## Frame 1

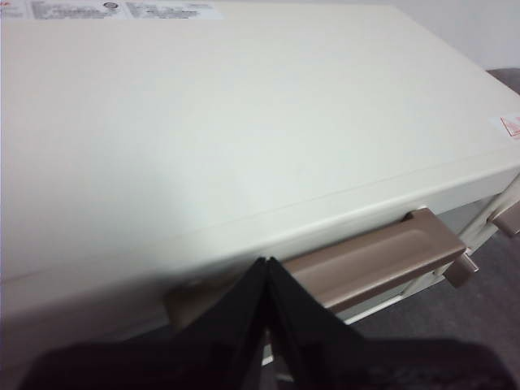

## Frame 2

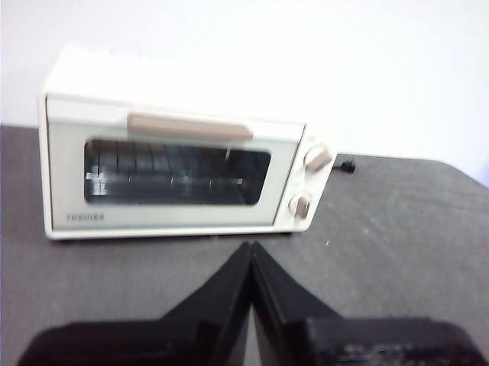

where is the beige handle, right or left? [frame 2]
left
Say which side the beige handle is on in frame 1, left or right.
right
